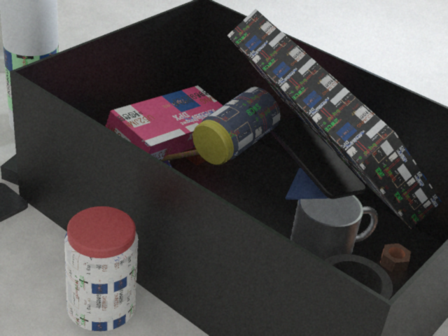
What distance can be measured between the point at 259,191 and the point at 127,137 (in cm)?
24.4

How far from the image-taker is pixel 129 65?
3.977 feet

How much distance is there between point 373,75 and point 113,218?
0.455 meters

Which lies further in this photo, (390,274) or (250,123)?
(390,274)

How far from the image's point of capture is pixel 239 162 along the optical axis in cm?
128.3

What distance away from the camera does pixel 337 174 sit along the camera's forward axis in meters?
1.049

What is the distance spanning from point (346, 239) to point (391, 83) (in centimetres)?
24.4

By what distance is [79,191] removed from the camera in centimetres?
103.8

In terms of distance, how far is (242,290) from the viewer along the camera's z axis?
891 millimetres

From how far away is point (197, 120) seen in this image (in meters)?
1.181

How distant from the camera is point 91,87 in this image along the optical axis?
1.166 metres

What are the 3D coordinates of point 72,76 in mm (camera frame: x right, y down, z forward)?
(-225, -135, 1122)

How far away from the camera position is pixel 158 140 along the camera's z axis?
110.0 cm

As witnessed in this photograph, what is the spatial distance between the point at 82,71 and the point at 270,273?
0.471 metres

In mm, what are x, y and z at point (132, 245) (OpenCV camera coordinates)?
(-110, 93, 914)

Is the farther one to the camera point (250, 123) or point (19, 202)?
point (19, 202)

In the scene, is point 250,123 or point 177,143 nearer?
point 250,123
